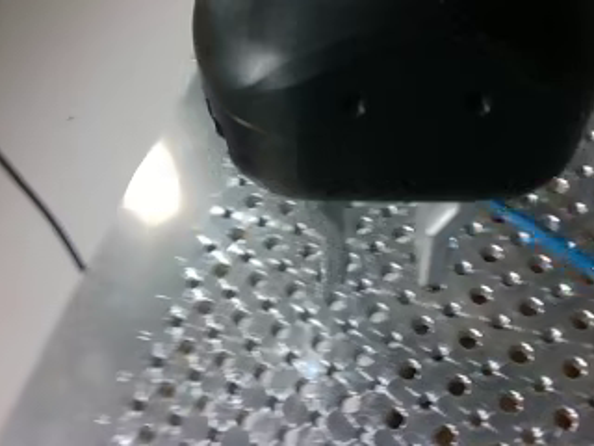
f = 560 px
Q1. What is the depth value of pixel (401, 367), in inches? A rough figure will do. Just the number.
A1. 9

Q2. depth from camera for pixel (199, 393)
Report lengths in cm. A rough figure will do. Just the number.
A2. 25

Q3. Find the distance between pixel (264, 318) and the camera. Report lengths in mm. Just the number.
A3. 258

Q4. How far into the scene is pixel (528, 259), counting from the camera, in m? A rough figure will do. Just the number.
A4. 0.24

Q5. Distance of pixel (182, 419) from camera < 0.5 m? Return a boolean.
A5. true

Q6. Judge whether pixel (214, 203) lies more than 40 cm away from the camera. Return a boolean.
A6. false

